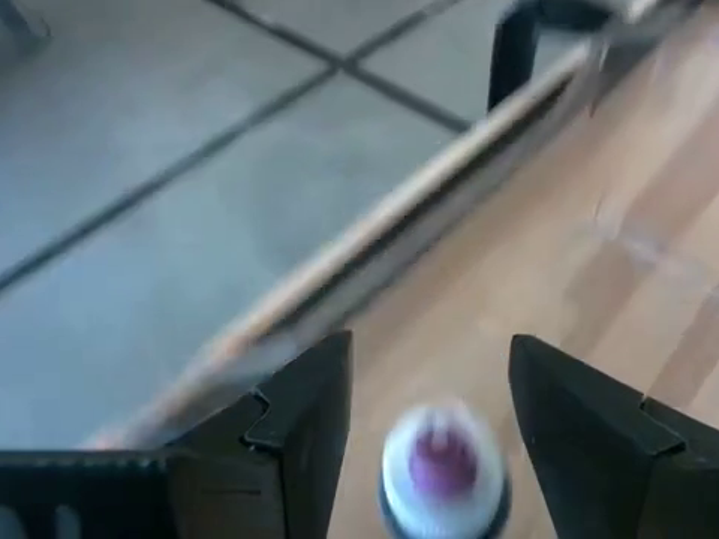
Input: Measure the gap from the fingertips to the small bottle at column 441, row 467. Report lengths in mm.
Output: I estimate 24 mm.
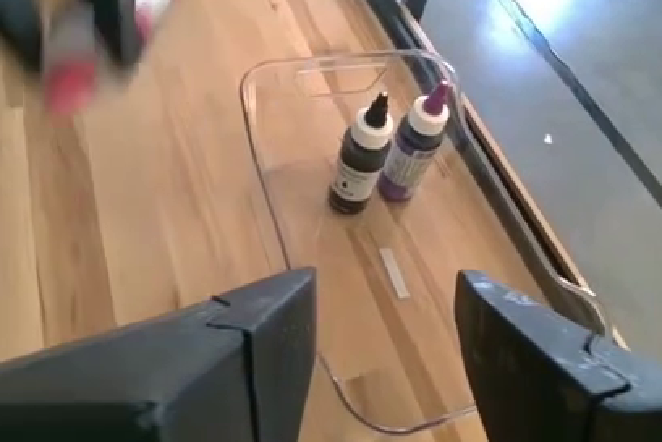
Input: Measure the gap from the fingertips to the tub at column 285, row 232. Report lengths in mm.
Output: I estimate 308 mm.
